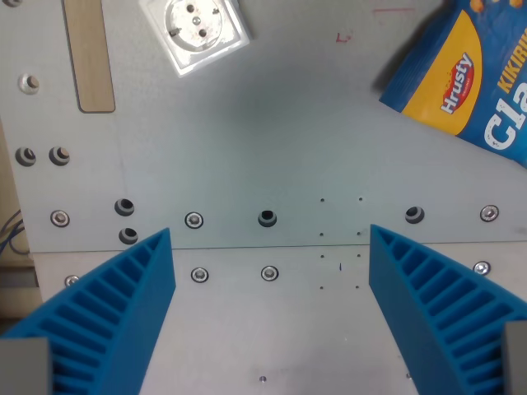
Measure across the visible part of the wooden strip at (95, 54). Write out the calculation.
True size ≈ 3.0 cm
Edges: (72, 58), (108, 53)
Size in pixels = √((108 − 72)² + (58 − 53)²) = 36 px
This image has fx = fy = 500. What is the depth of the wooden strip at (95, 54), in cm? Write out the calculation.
Depth = focal length × true size ÷ size in pixels = 500 × 3.0 ÷ 36 = 41.7 cm
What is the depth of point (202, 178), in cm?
45.4
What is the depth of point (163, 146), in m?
0.442
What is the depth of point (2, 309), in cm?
155.4
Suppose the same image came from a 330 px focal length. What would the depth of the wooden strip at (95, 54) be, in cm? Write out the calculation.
Depth = focal length × true size ÷ size in pixels = 330 × 3.0 ÷ 36 = 27.5 cm
